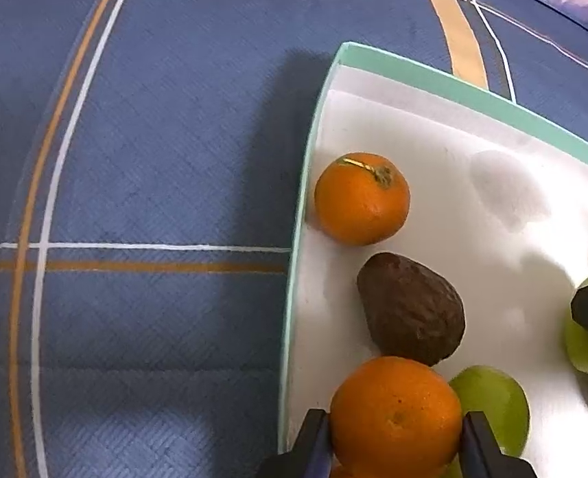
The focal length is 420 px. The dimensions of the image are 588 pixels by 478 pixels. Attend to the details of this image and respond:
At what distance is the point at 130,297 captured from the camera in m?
0.143

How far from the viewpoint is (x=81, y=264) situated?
14.3cm

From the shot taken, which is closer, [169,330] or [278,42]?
[169,330]

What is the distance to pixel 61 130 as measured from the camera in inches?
6.34

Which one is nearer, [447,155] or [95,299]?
[95,299]

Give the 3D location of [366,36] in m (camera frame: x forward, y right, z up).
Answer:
(0.218, 0.034, 0.116)

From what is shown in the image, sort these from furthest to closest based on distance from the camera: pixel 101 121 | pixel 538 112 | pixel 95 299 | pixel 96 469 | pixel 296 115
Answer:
pixel 538 112 → pixel 296 115 → pixel 101 121 → pixel 95 299 → pixel 96 469

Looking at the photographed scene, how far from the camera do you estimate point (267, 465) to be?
0.287 feet

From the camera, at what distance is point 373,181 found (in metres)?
0.145

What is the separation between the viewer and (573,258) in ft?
0.650

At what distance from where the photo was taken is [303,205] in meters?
0.138

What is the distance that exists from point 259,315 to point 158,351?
0.039 m

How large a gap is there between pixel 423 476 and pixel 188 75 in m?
0.185

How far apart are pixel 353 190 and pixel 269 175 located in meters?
0.043

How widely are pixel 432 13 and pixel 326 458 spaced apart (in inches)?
10.65

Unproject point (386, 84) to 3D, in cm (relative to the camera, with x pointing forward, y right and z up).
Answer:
(19.1, 4.1, 7.5)

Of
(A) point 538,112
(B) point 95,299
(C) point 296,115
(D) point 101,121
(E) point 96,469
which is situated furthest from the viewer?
(A) point 538,112

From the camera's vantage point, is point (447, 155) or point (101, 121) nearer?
point (101, 121)

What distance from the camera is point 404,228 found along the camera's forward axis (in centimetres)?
17.6

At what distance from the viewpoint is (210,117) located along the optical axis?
178 millimetres

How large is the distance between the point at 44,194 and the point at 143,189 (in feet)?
0.144

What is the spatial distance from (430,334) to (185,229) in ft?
0.317

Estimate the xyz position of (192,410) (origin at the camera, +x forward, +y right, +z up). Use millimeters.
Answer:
(132, -37, -56)
